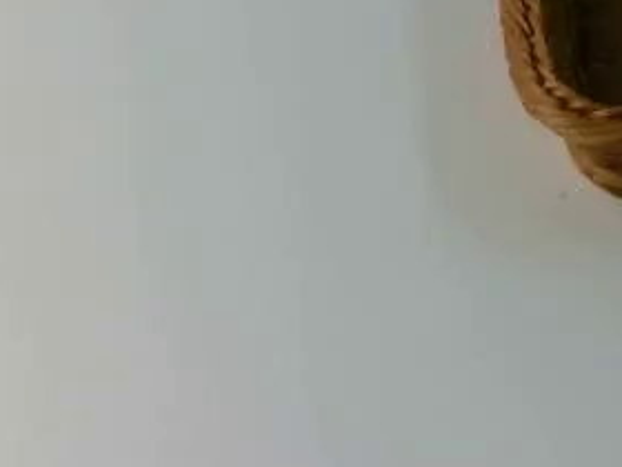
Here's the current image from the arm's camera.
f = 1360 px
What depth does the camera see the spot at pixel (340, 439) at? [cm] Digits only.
46.3
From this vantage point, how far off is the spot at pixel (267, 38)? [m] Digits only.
0.596
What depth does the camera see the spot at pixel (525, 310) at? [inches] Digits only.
19.2
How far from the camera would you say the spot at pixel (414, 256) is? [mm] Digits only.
509
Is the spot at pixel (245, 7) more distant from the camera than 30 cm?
Yes
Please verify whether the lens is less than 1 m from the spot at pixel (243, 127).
Yes
